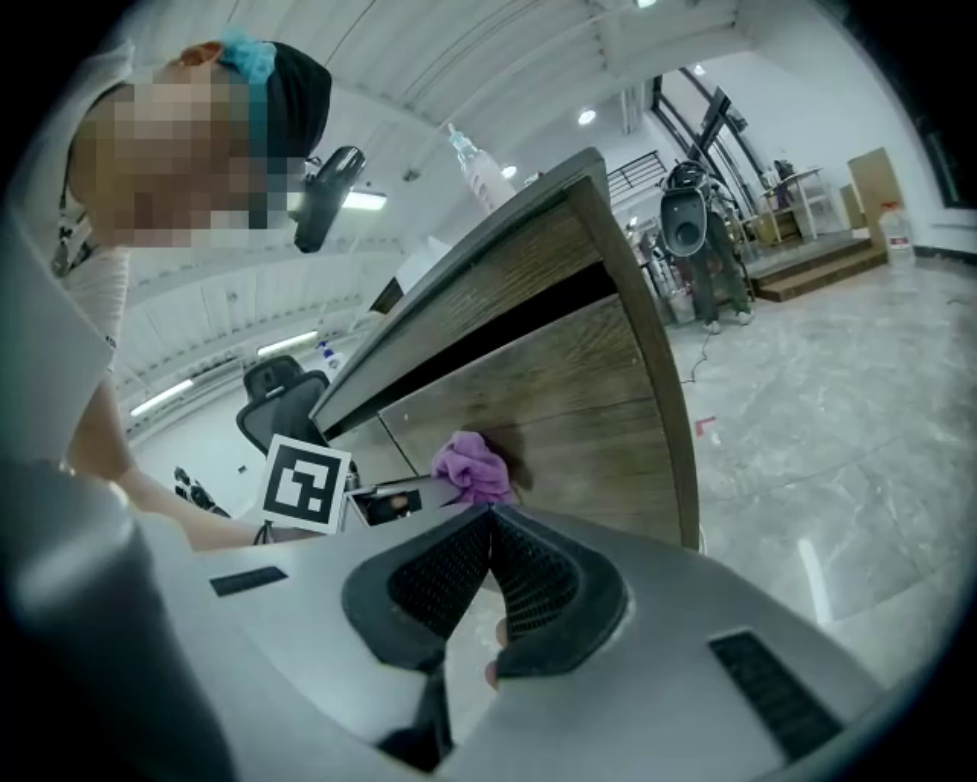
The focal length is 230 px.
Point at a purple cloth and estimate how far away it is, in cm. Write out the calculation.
Location: (463, 460)
Edge pixels: (460, 488), (496, 455)
Size in pixels = sqrt((496 - 460)**2 + (488 - 455)**2) = 49 px
Physical size ~ 5.1 cm
Distance = focal length * physical size / size in pixels = 230 * 5.1 / 49 = 23.9 cm
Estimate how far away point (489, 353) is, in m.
0.205
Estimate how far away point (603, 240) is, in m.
0.122
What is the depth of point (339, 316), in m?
3.886
